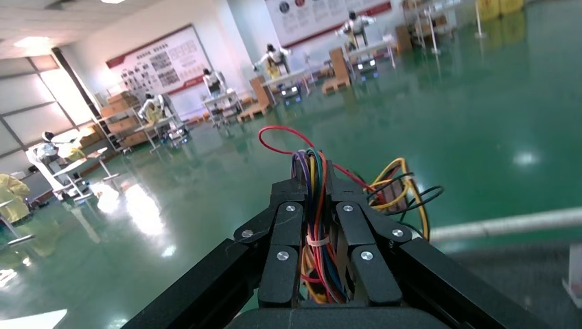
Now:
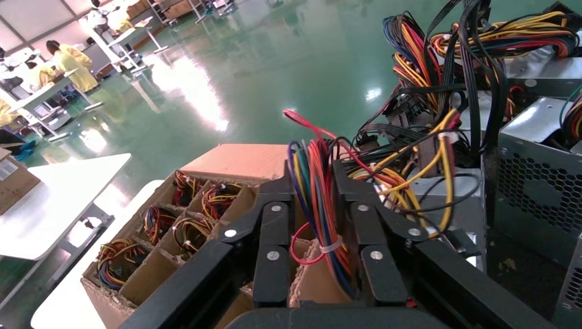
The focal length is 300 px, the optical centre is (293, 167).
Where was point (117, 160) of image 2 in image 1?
[48, 319]
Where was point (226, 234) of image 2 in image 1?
on the gripper
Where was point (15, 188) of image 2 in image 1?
out of view
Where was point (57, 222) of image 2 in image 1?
out of view
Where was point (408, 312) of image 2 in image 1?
on the gripper
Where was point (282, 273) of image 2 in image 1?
on the gripper
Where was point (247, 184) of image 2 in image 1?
out of view
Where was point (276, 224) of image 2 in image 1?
on the gripper
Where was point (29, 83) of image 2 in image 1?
out of view
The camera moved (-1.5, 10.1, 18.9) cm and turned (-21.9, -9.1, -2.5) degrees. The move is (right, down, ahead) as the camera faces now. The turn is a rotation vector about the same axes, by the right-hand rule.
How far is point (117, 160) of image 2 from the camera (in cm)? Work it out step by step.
Same point in image 1: (48, 319)
Lens distortion: small
Without the rotation = (48, 319) rotated by (21.9, 9.1, 2.5) degrees = (134, 177)
Disparity in x = 134 - 117 = 17 px
Pixels from centre = 134 - 293 = -159 px
Depth = (focal length · move right - pixels from centre · move ahead) / disparity = (300 · (-1.5) - (-159) · 18.9) / 17 = (-450 - (-3005.1)) / 17 = 2555.1 / 17 = 150.3 cm
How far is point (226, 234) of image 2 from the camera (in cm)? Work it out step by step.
Same point in image 1: it moves with the camera, so can't triangulate
Depth ≈ 10.0 cm
